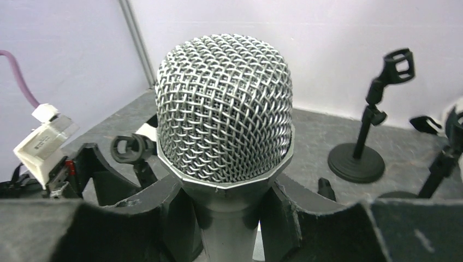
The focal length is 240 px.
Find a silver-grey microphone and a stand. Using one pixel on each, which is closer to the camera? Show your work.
Silver-grey microphone: pixel (224, 87), depth: about 6.6 cm
Stand: pixel (356, 162), depth: about 49.8 cm
Compare the depths: 6.6 < 49.8
Answer: silver-grey microphone
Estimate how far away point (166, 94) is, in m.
0.071
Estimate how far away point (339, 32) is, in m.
0.568
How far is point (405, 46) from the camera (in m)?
0.517
